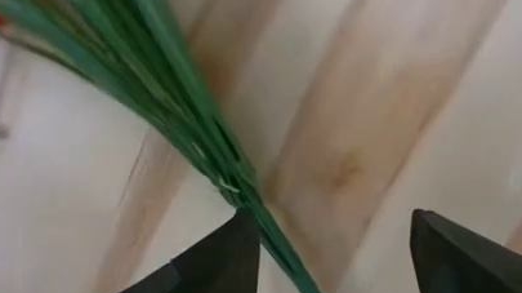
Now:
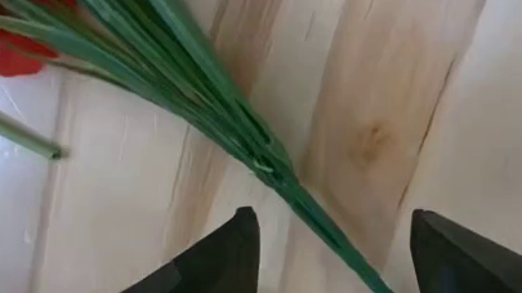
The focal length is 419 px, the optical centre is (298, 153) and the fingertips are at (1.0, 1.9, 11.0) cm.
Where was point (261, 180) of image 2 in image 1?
[224, 197]
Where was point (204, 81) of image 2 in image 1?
[177, 87]
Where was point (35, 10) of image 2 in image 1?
out of view
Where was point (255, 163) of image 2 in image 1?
[221, 180]
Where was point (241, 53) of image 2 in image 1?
[221, 58]
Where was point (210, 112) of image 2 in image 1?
[178, 119]
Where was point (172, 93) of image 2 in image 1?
[138, 92]
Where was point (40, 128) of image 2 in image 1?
out of view
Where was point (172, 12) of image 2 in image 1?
[150, 2]
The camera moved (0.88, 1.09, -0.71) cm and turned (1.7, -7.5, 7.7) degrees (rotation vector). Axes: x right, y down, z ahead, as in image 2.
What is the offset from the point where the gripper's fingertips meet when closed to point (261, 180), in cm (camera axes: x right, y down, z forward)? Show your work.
In image 1: (224, 197)
Lens distortion: small
Corrected for the turn = (224, 197) rotated by (-1.7, 7.5, -7.7) degrees = (287, 215)
Disparity in y = 215 - 180 = 35 px
Pixels from centre = 215 - 153 = 62 px
Depth = (focal length * move down - pixels from centre * move ahead) / disparity = (419 * 1.09 - 62 * (-0.71)) / 35 = (456.71 - (-44.02)) / 35 = 500.73 / 35 = 14.3 cm
Right of the camera = (x - centre x) * depth / focal length = (261 - 298) * 14.3 / 419 = -1.3 cm
Down from the camera = (y - centre y) * depth / focal length = (180 - 153) * 14.3 / 419 = 0.9 cm
Offset = (right, down, depth) - fingertips = (-1.3, 0.9, 14.3) - (1.0, 1.9, 11.0) = (-2.3, -1.0, 3.3) cm
Between the fingers? no
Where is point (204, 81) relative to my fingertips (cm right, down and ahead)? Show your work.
In image 1: (177, 87)
Lens distortion: small
Corrected for the turn = (177, 87) rotated by (-1.7, 7.5, -7.7) degrees = (228, 114)
Disparity in y = 114 - 81 = 33 px
Pixels from centre = 114 - 153 = -39 px
Depth = (focal length * move down - pixels from centre * move ahead) / disparity = (419 * 1.09 - (-39) * (-0.71)) / 33 = (456.71 - 27.69) / 33 = 429.02 / 33 = 13.0 cm
Right of the camera = (x - centre x) * depth / focal length = (204 - 298) * 13.0 / 419 = -2.9 cm
Down from the camera = (y - centre y) * depth / focal length = (81 - 153) * 13.0 / 419 = -2.2 cm
Offset = (right, down, depth) - fingertips = (-2.9, -2.2, 13.0) - (1.0, 1.9, 11.0) = (-3.9, -4.1, 2.0) cm
Between the fingers? no
